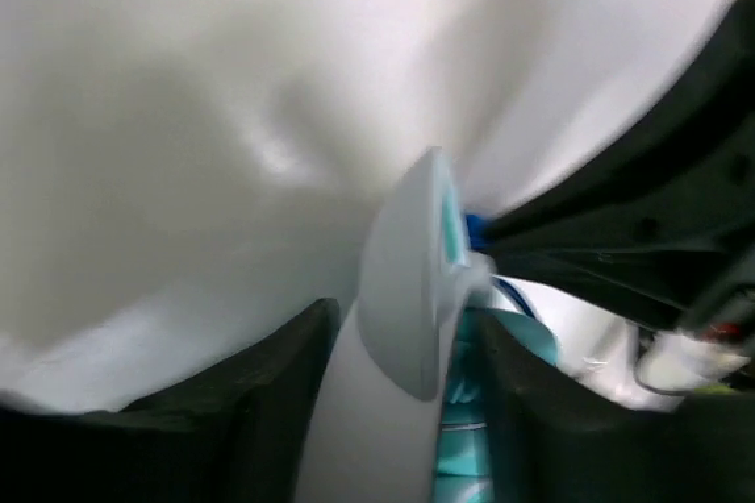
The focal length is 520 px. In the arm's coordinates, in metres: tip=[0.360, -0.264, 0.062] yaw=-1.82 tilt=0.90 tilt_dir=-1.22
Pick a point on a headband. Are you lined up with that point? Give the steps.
Headband: at (395, 331)
Spot straight below the gripper: (304, 264)
Error right in the picture ≈ -0.019 m, after correcting for the viewing angle (in raw pixels, the point is right of the landing spot)
Error up in the picture ≈ 0.012 m, after correcting for the viewing angle (in raw pixels, the point is below the landing spot)
Picture right, in the arm's axes = (cos(yaw), sin(yaw)) = (cos(-1.82), sin(-1.82)) = (-0.247, -0.969)
Picture up, in the arm's axes = (-sin(yaw), cos(yaw)) = (0.969, -0.247)
Move = error right × picture right + error up × picture up = -0.019 × (-0.247, -0.969) + 0.012 × (0.969, -0.247) = (0.016, 0.015) m
Goal = tip + move = (0.360, -0.264) + (0.016, 0.015) = (0.376, -0.249) m
Length of the move = √(0.016² + 0.015²) = 0.022 m
Lined up (within 0.02 m)? 0.022 ≥ 0.02, so no
